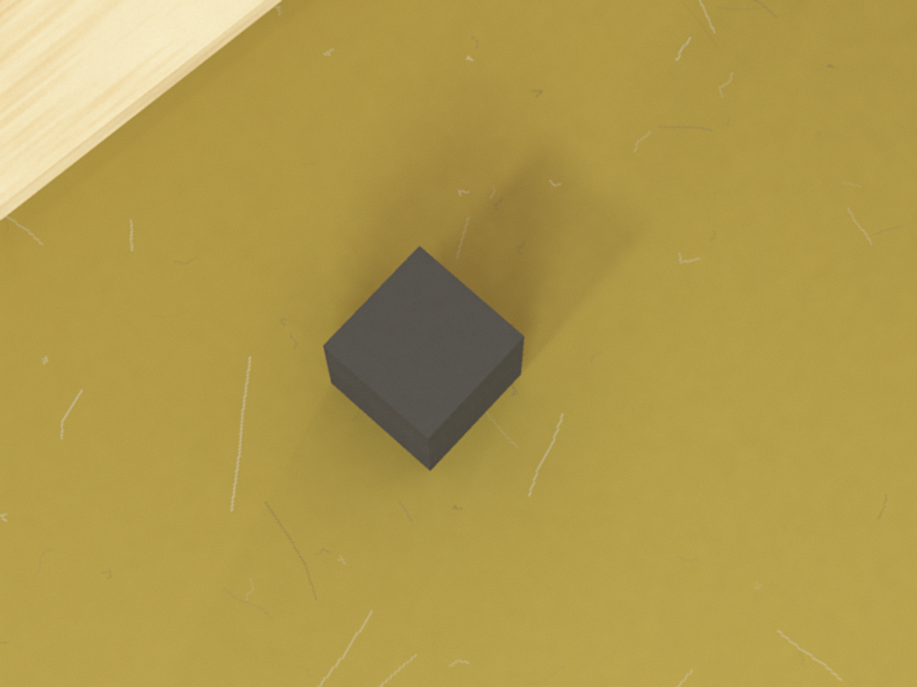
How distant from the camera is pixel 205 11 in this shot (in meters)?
0.474

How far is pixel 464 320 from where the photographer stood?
0.433 m

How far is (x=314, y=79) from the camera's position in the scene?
476mm

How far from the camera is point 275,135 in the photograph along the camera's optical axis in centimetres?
47.3

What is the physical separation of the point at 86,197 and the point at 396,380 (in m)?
0.084

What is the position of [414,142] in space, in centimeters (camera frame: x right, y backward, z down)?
(-0.9, -47.2, -4.1)

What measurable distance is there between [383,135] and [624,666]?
12.0 cm

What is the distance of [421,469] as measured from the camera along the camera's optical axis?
0.453m

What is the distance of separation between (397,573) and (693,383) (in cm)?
7.0

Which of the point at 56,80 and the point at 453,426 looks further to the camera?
the point at 56,80

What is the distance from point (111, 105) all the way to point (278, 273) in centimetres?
4.9

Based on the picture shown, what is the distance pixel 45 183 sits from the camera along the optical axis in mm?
470

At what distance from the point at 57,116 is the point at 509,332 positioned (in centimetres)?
10.8

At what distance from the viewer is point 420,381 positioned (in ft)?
1.411

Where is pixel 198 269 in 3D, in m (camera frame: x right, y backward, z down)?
(-0.053, -0.465, -0.015)

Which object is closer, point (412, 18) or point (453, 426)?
point (453, 426)

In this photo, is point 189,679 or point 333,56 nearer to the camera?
point 189,679

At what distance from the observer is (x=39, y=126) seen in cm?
46.7

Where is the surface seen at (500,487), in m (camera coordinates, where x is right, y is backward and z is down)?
(0.008, -0.452, 0.028)

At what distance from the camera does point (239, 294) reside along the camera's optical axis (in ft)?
1.520
